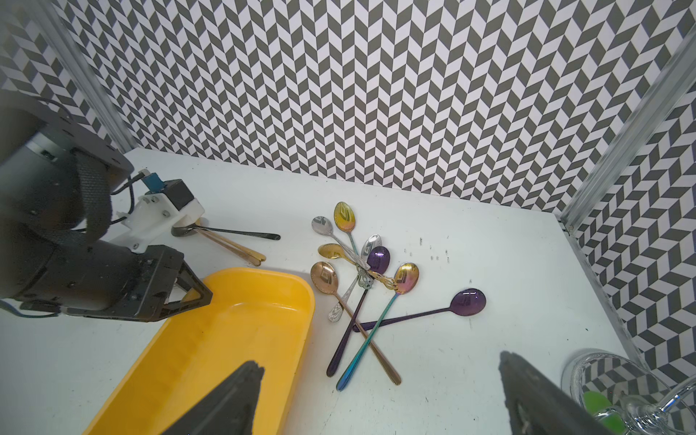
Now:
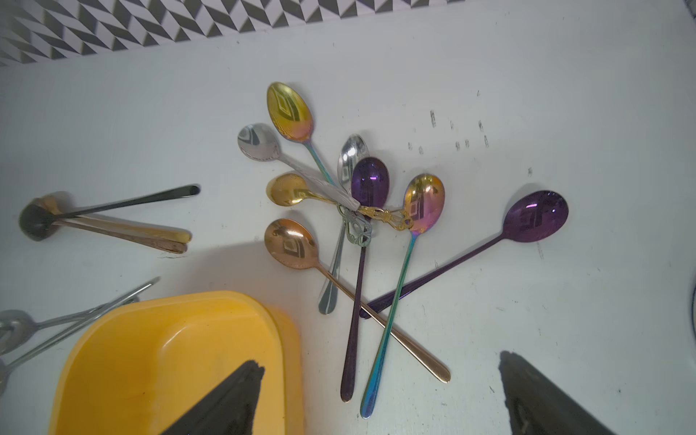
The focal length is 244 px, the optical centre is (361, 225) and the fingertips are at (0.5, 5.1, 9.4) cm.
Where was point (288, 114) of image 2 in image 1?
[344, 216]
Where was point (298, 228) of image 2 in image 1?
[331, 269]
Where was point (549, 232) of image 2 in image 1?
[475, 311]
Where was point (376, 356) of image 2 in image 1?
[355, 356]
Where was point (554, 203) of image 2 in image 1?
[477, 293]
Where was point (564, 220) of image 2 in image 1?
[483, 306]
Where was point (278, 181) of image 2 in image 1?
[326, 246]
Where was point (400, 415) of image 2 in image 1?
[361, 399]
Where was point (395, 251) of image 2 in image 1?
[383, 300]
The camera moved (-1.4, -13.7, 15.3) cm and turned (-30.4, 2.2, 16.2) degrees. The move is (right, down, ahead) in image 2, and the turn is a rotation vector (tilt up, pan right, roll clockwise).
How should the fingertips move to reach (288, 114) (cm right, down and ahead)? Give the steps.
Match in image 1: (344, 216)
Lens distortion: small, but non-square pixels can throw off triangulation
Depth by eye ~ 28.2 cm
Right of the camera ~ -8.4 cm
Down from the camera ~ -12.1 cm
Offset = (right, down, depth) - fingertips = (-8.4, -12.1, 28.2) - (0.5, 5.1, 9.4) = (-8.9, -17.2, 18.8) cm
Would closing now pinch that exact spot? no
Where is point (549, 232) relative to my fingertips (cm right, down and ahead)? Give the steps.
Match in image 1: (475, 311)
Lens distortion: small, but non-square pixels can throw off triangulation
Depth by eye ~ 22.8 cm
Right of the camera = (x - centre x) * depth / focal length = (549 - 361) * 22.8 / 244 = 17.6 cm
Down from the camera = (y - centre y) * depth / focal length = (232 - 225) * 22.8 / 244 = 0.7 cm
Offset = (right, down, depth) - fingertips = (17.6, 0.7, 22.8) - (0.5, 5.1, 9.4) = (17.1, -4.4, 13.4) cm
Would closing now pinch that exact spot? no
